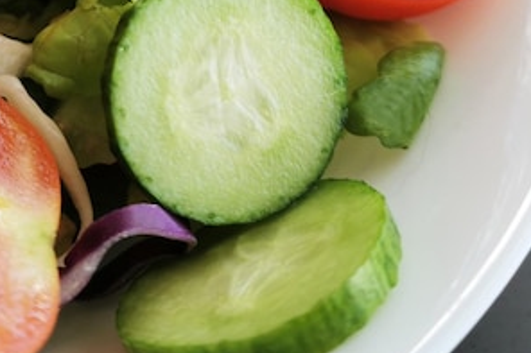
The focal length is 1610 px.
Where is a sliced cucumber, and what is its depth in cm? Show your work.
Location: (268, 287)
Opposite edges: (128, 352), (397, 230)
Size in pixels = sqrt((397 - 128)^2 + (352 - 230)^2) = 295 px
Actual size: about 3.5 cm
Distance from the camera = focal length * actual size / size in pixels = 1610 * 3.5 / 295 = 19.1 cm
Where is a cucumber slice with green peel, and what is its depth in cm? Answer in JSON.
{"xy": [226, 92], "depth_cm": 20.5}
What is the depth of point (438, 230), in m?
0.208
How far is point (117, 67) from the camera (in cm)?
20.0
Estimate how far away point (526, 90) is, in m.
0.225
